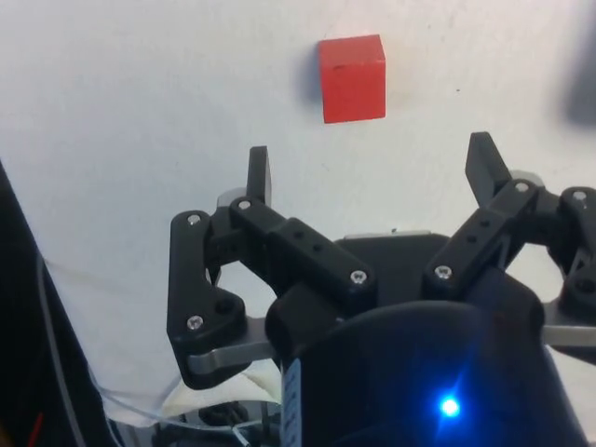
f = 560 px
How wide is the cube where the fingers would close on it? approx. 1.9 in
How far is the cube from me, looking through this camera? approx. 16.9 in
